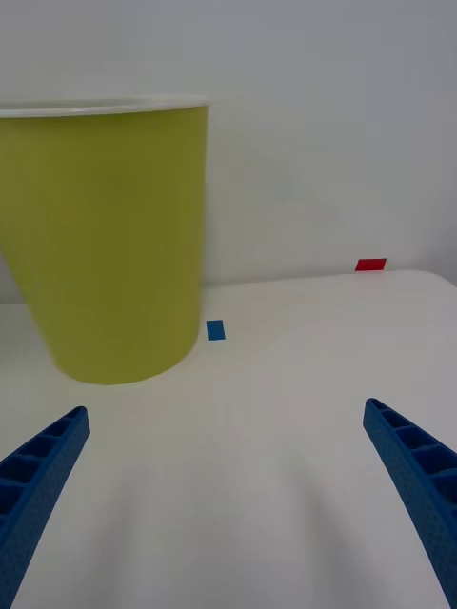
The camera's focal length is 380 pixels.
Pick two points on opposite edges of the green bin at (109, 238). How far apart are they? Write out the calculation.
Physical span ≈ 28.0 cm
Opposite edges: (104, 99), (104, 383)
Span in pixels = 383 - 99 = 284 px
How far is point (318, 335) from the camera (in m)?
0.413
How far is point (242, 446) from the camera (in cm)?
28.9
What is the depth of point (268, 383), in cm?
34.8
